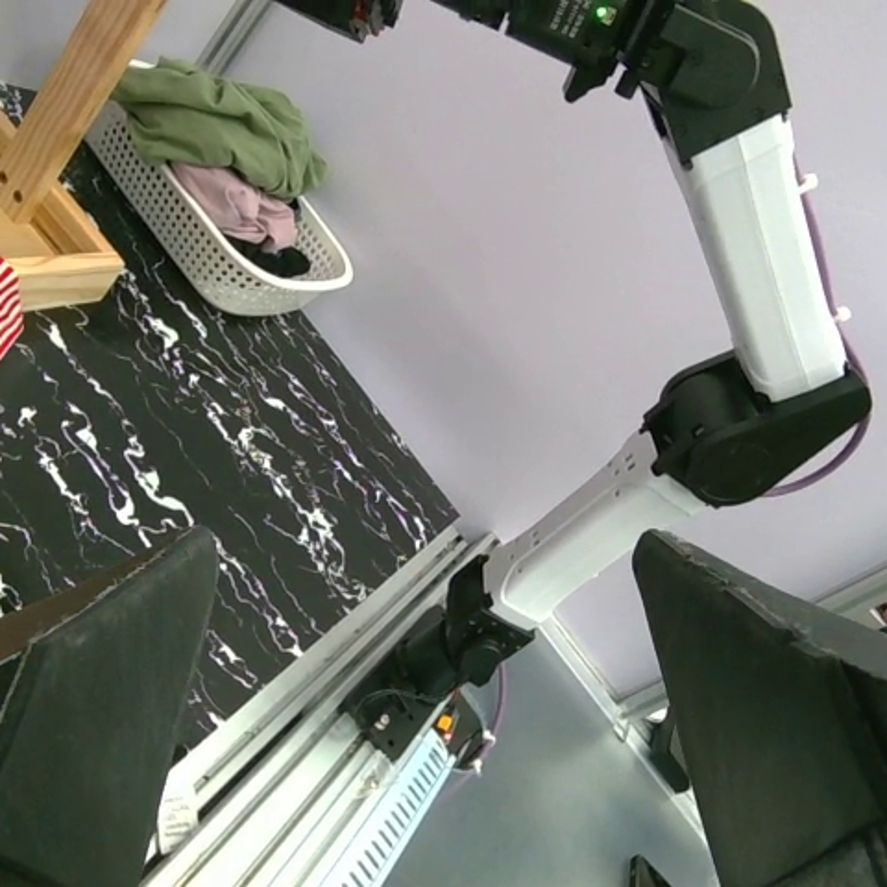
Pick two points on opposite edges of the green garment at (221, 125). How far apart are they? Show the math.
Physical span ~ 8.9 cm
Endpoints: (210, 166), (233, 84)
Span in the image = sqrt((233 - 210)**2 + (166 - 84)**2) = 85 px
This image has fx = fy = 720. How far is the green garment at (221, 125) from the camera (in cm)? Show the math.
Depth = focal length * physical span / span in the image = 720 * 8.9 / 85 = 75.4 cm
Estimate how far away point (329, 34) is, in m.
0.906
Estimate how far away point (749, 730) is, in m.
0.098
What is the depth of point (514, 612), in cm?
60.4
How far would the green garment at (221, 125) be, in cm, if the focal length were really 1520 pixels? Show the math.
Depth = focal length * physical span / span in the image = 1520 * 8.9 / 85 = 159.2 cm
